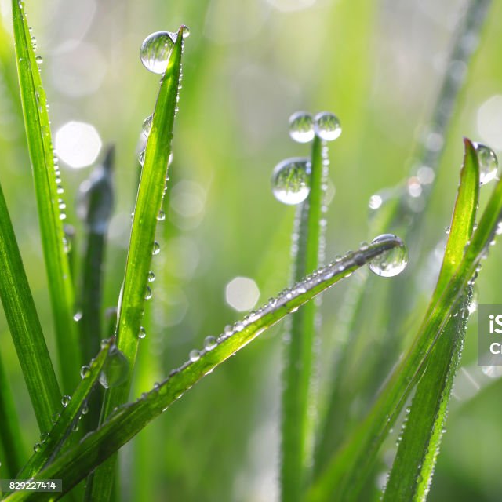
- i need the depth for the blade of grass at (141, 244)
In cm, please. Format: JSON
- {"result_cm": 7.8}
